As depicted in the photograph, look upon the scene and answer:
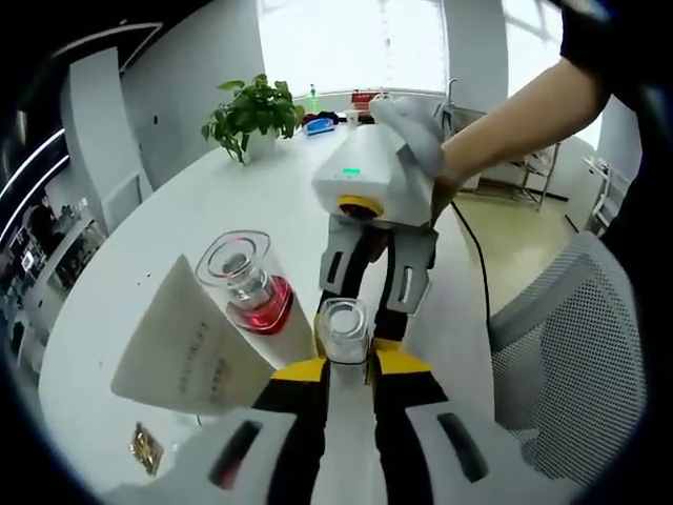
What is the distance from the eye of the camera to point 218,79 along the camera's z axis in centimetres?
160.1

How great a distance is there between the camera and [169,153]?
7.176ft

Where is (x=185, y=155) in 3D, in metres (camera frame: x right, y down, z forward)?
(-2.088, -1.290, 2.232)

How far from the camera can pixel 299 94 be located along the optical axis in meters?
1.817

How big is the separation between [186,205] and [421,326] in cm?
69.3

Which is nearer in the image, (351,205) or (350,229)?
(351,205)

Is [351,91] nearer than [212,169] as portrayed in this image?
No

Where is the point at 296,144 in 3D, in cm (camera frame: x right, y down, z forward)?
(-18.9, -44.7, 84.2)

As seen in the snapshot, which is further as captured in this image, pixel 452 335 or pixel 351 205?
pixel 452 335

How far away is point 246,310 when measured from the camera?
0.369 ft

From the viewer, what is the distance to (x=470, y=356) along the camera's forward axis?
19.7 cm

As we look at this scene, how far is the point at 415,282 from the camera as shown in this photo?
15.3cm

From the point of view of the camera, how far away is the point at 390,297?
0.157 m

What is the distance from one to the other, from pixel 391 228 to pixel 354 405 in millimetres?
170

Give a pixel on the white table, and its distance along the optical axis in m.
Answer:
[159,221], 0.518 m

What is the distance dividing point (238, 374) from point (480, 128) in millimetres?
279

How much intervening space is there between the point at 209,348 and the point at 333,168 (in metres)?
0.110

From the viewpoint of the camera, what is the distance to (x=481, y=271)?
123.8 cm
